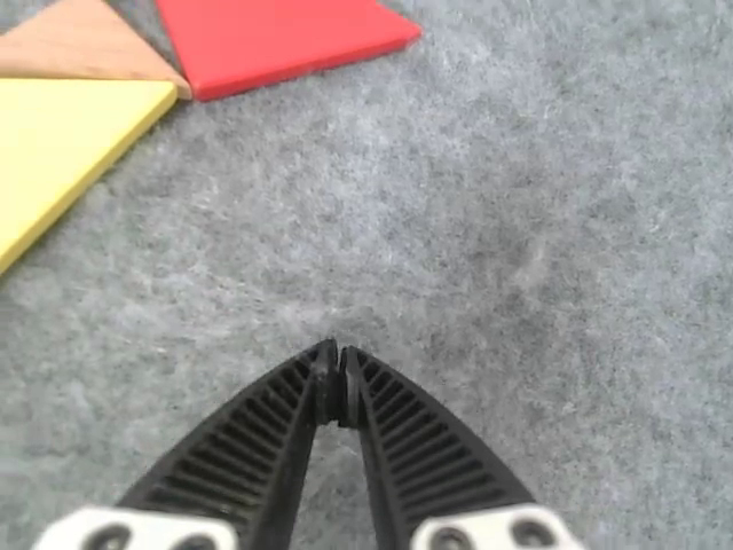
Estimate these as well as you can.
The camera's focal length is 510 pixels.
The depth at the red triangle at <276, 39> is 14 cm.
As for pixel <207, 444> and pixel <118, 374>, the farther away is pixel <118, 374>.
Measured point to point, pixel <118, 374> and the red triangle at <276, 39> are 10 cm apart.
Seen from the camera, pixel <254, 534> lies at a depth of 8 cm.
The distance between the camera and pixel <565, 323> comes out to 16 cm.
Pixel <372, 439> sits 10 cm from the camera.
distance from pixel <109, 211> to pixel <565, 323> is roughly 14 cm
